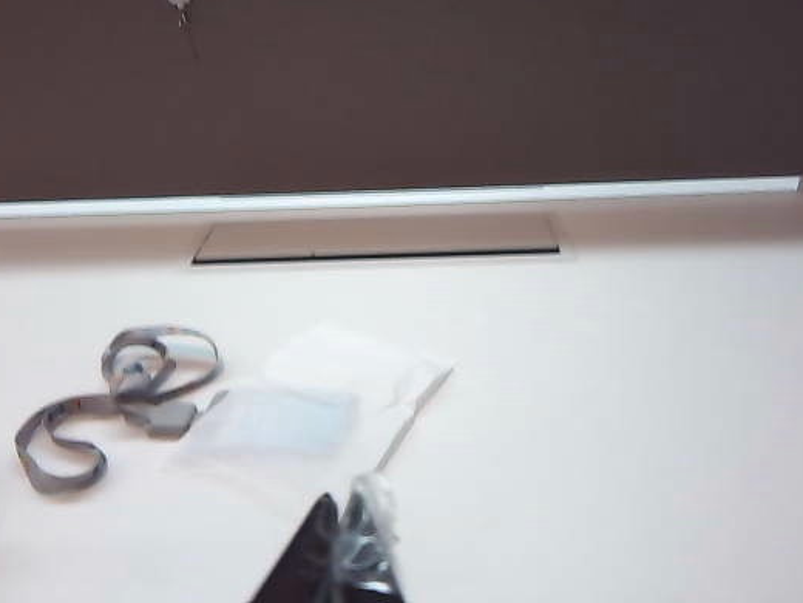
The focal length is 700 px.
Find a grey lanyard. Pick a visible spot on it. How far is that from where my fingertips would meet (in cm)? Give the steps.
Where the fingertips would meet: pixel (344, 503), depth ≈ 9.6 cm
Grey lanyard: pixel (135, 379), depth ≈ 50.2 cm
Forward = object depth - fingertip depth = 50.2 - 9.6 = 40.6 cm
Right of the fingertips ≈ -18.7 cm
Down from the fingertips ≈ 6.9 cm
Distance = √(forward² + right² + down²) = √(40.6² + (-18.7)² + 6.9²) = 45.2 cm
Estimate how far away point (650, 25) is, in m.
0.72
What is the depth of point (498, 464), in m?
0.45
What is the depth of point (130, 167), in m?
0.79
